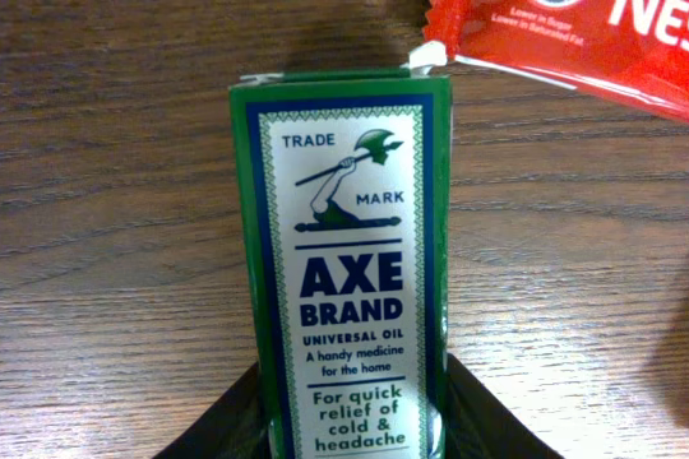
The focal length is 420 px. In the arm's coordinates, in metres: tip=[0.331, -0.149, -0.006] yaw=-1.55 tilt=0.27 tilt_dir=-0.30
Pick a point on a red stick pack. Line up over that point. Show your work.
Red stick pack: pixel (666, 56)
Going straight down, the gripper lands at: (355, 376)
Error right in the picture ≈ 0.057 m
Error up in the picture ≈ 0.069 m
Picture right, in the arm's axes = (cos(yaw), sin(yaw)) = (cos(-1.55), sin(-1.55)) = (0.021, -1.000)
Picture up, in the arm's axes = (-sin(yaw), cos(yaw)) = (1.000, 0.021)
Move = error right · picture right + error up · picture up = 0.057 · (0.021, -1.000) + 0.069 · (1.000, 0.021) = (0.070, -0.056) m
Target = tip + move = (0.331, -0.149) + (0.070, -0.056) = (0.401, -0.205) m
Length of the move = √(0.070² + (-0.056)²) = 0.090 m
Lined up already (within 0.02 m)? 0.090 ≥ 0.02, so no
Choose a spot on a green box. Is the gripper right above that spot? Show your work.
Green box: pixel (342, 131)
Going straight down, the gripper lands at: (355, 376)
Error right in the picture ≈ -0.005 m
Error up in the picture ≈ 0.054 m
Picture right, in the arm's axes = (cos(yaw), sin(yaw)) = (cos(-1.55), sin(-1.55)) = (0.021, -1.000)
Picture up, in the arm's axes = (-sin(yaw), cos(yaw)) = (1.000, 0.021)
Move = error right · picture right + error up · picture up = -0.005 · (0.021, -1.000) + 0.054 · (1.000, 0.021) = (0.054, 0.006) m
Target = tip + move = (0.331, -0.149) + (0.054, 0.006) = (0.385, -0.143) m
Length of the move = √(0.054² + 0.006²) = 0.054 m
Lined up (within 0.02 m)? 0.054 ≥ 0.02, so no
